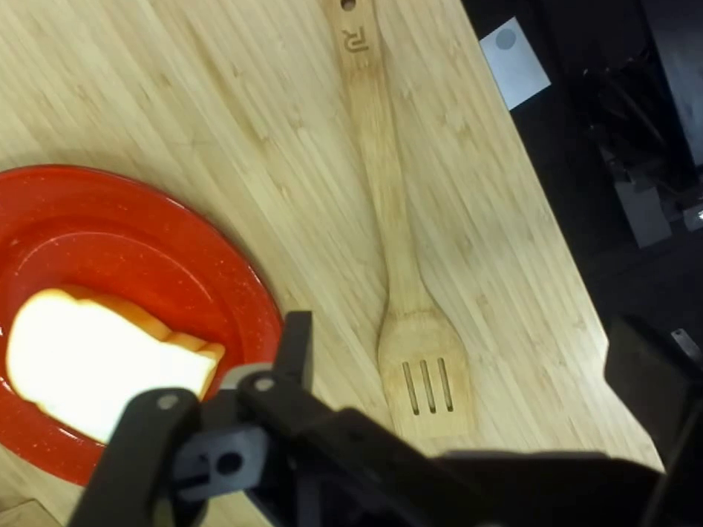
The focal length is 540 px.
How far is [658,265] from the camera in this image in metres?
1.19

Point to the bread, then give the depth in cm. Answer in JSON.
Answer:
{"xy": [102, 359], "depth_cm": 36.3}

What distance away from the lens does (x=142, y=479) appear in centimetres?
8.7

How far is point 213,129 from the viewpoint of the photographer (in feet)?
1.04

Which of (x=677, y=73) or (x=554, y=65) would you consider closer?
(x=677, y=73)

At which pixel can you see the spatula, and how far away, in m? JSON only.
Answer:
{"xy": [425, 329], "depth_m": 0.347}

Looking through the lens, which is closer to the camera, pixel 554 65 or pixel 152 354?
pixel 152 354

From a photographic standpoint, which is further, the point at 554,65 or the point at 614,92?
the point at 554,65

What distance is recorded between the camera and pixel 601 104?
0.48 meters

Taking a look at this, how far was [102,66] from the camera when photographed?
31.2cm

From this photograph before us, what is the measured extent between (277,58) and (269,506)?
0.810ft

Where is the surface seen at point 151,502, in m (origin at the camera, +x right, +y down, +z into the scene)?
(-0.030, 0.036, 0.083)

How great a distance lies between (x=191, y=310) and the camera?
1.212 ft

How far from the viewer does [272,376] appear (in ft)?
0.39

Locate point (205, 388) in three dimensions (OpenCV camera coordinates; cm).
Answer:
(-9.8, 8.4, 36.5)

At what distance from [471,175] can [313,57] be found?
0.11m

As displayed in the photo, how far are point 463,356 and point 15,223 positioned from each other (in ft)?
0.97

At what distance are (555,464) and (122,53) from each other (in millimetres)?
309

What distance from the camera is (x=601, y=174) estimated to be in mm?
1129
